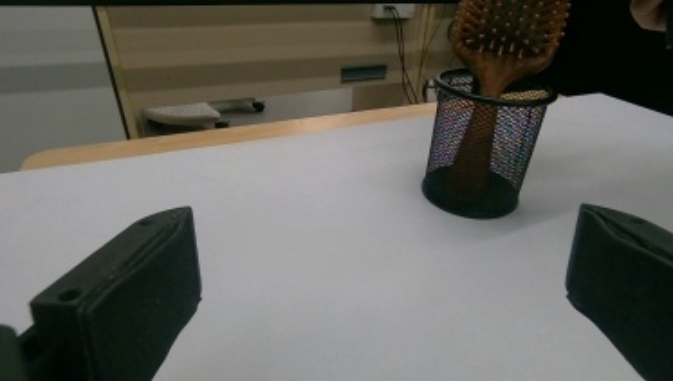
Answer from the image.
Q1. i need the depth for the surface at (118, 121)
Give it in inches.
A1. Roughly 51 inches from the viewpoint.

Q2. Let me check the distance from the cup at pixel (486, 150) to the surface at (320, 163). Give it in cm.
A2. My estimate is 16 centimeters.

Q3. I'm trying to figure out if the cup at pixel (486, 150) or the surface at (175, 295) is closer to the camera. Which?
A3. The surface at (175, 295), I think.

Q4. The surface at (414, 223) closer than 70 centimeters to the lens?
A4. Yep.

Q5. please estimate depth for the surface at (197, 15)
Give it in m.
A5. Looks like 1.27 meters.

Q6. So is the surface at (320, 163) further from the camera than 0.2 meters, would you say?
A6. Yep.

